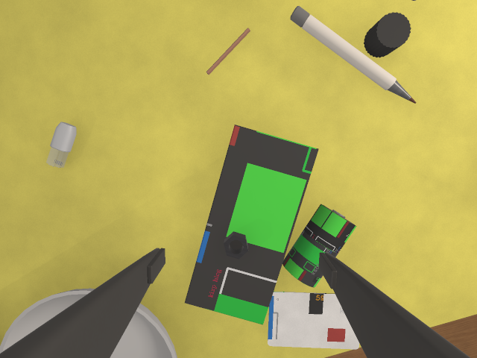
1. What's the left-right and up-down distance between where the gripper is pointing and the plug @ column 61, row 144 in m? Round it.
Correction is 0.15 meters left and 0.06 meters up.
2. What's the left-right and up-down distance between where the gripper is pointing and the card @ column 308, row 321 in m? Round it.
Correction is 0.06 meters right and 0.11 meters down.
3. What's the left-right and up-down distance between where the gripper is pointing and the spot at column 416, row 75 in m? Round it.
Correction is 0.15 meters right and 0.12 meters up.
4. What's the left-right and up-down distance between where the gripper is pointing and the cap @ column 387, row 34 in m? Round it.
Correction is 0.11 meters right and 0.14 meters up.
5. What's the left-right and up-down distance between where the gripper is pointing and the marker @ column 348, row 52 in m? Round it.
Correction is 0.08 meters right and 0.13 meters up.
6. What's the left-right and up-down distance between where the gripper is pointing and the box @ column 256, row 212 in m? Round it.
Correction is 0.01 meters right and 0.01 meters up.
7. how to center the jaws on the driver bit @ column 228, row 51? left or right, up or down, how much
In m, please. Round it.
Needs 0.01 meters left and 0.14 meters up to point at the driver bit @ column 228, row 51.
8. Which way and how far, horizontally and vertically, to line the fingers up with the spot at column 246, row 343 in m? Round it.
The offset is 0.00 meters right and 0.13 meters down.
